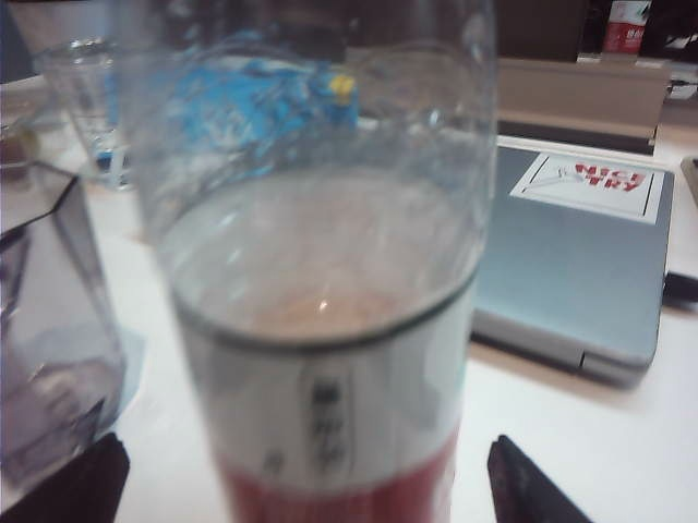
Input: how far is it the surface at (507, 278) to the surface at (588, 153)
Report lengths in mm.
Output: Roughly 256 millimetres.
Input: how far is it the surface at (3, 339) to the surface at (540, 357)
Report lengths in mm.
Output: Roughly 217 millimetres.
Input: how far is it the surface at (20, 246) to the surface at (151, 351)
Report lengths in mm.
Output: Roughly 113 millimetres.
Input: What depth does the camera see the surface at (466, 50) at (mm)?
Output: Roughly 578 millimetres.
Input: 140 millimetres — is the surface at (507, 278) closer than that to the camera? True or false?
Output: False.
Input: Which object has the greater depth, the surface at (151, 351) or the surface at (3, 339)?
Output: The surface at (151, 351).
Input: Which of the surface at (20, 246) and the surface at (540, 357) is at the greater distance from the camera?
Output: The surface at (540, 357).
Input: Give the depth of the surface at (588, 153) relative to the camera. Report lengths in mm.
Output: Roughly 453 millimetres.
